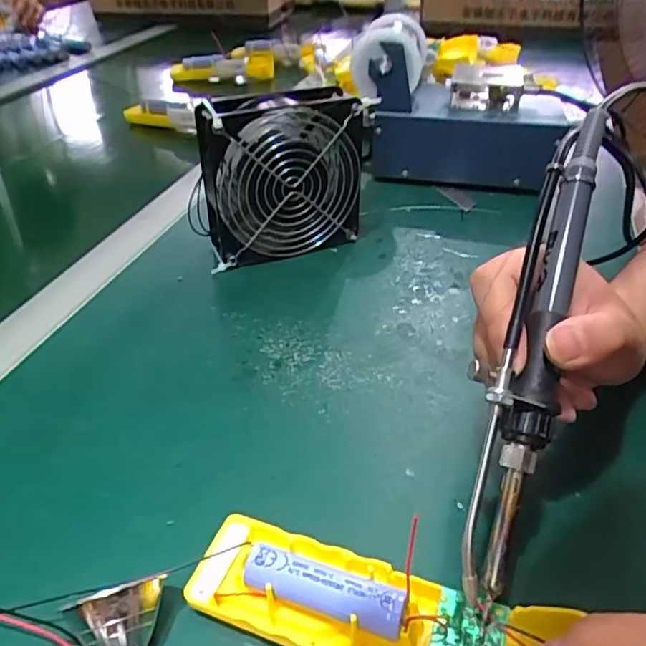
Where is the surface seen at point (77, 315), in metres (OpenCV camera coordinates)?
(-0.176, -0.005, 0.405)

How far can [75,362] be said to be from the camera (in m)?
0.363

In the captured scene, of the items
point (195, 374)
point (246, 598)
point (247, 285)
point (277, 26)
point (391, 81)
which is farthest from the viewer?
point (277, 26)

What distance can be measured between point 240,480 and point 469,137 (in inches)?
15.38

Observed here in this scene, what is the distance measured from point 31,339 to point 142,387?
0.098 meters

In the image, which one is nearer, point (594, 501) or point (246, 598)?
point (246, 598)

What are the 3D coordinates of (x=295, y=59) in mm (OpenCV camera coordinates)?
(-44, -416, 892)

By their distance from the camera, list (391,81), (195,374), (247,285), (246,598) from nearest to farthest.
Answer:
(246,598) → (195,374) → (247,285) → (391,81)

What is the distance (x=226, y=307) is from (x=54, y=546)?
0.195 m

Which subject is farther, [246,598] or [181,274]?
[181,274]

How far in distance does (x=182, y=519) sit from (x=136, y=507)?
28 mm

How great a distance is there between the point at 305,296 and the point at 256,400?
0.358 ft

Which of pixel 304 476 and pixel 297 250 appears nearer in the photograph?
pixel 304 476

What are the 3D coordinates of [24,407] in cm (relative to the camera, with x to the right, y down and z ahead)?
(-17.6, 5.0, 33.2)

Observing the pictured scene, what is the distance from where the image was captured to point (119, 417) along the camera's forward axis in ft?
1.069

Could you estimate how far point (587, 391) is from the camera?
0.246 meters

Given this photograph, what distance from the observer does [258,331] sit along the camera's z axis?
1.284 ft

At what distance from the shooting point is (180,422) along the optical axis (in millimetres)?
326

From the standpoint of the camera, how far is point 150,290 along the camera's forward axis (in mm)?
423

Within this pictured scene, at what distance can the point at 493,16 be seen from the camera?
941 millimetres

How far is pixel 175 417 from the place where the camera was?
328 millimetres

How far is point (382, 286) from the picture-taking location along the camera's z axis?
1.428 feet

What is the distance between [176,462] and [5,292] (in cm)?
90.6
